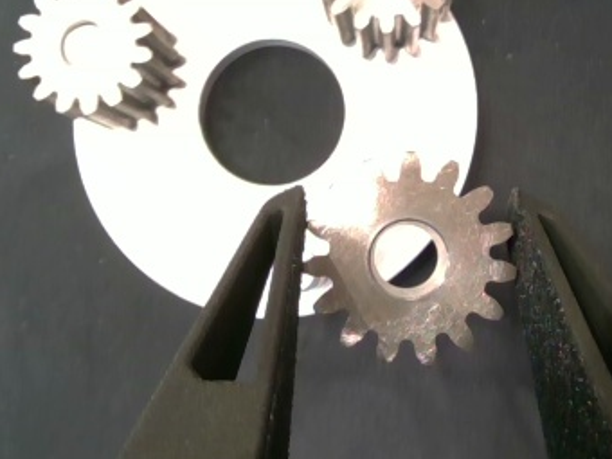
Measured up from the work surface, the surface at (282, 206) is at 9 cm.
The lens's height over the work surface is 20 cm.
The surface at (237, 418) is 13 cm above the work surface.
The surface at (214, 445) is 14 cm above the work surface.
